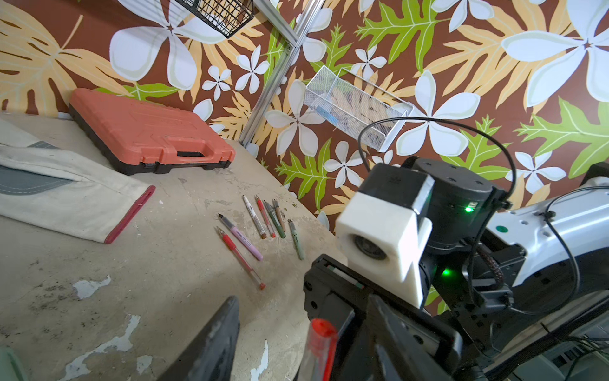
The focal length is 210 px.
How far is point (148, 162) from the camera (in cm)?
38.2
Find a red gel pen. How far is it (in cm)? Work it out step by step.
Position in the image: (315, 363)
Edge pixels: (304, 348), (334, 354)
Apparent size = sqrt((334 - 304)^2 + (354 - 348)^2) = 31 px
Physical size: about 1.2 cm
Distance from the camera = focal length * physical size / apparent size = 210 * 1.2 / 31 = 8.1 cm
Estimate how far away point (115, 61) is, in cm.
42.2
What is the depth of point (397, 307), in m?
0.139
